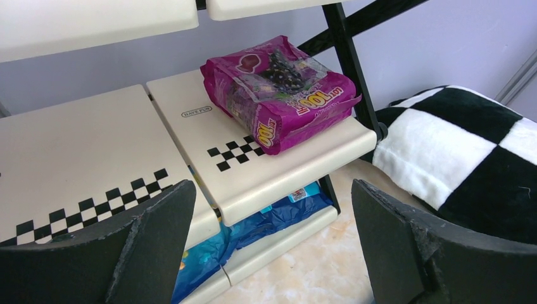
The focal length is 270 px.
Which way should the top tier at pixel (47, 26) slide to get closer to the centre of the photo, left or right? Right
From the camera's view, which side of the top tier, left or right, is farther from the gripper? Left
